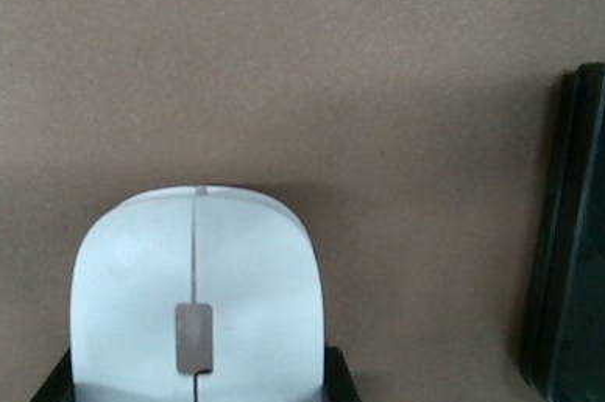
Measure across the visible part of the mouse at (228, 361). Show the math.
Actual size ≈ 5.4 cm
Endpoints: (72, 361), (321, 361)
Size in pixels = 321 - 72 = 249 px
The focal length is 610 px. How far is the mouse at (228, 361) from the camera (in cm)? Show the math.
Depth = focal length × actual size / size in pixels = 610 × 5.4 / 249 = 13.2 cm
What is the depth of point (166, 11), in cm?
14.4
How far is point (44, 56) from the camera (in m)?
0.15
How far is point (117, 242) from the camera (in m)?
0.13
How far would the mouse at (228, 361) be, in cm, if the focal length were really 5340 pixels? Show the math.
Depth = focal length × actual size / size in pixels = 5340 × 5.4 / 249 = 115.8 cm
